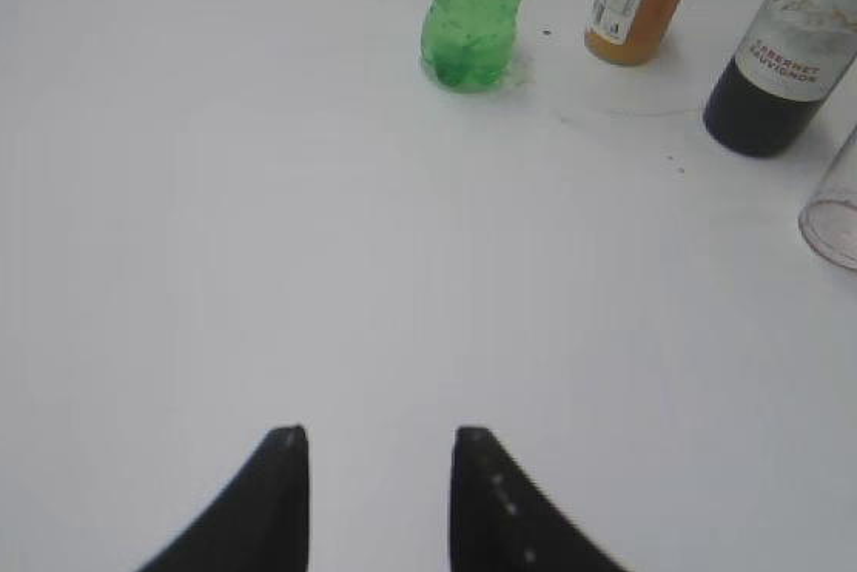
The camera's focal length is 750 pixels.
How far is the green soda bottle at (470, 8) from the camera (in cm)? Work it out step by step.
Physical size ≈ 5.0 cm
Opposite edges: (431, 2), (516, 16)
Apparent size = √((516 - 431)² + (16 - 2)²) = 86 px
Distance from the camera = focal length × physical size / apparent size = 750 × 5.0 / 86 = 43.6 cm
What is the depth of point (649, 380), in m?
0.35
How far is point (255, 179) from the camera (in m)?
0.42
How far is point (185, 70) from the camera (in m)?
0.48
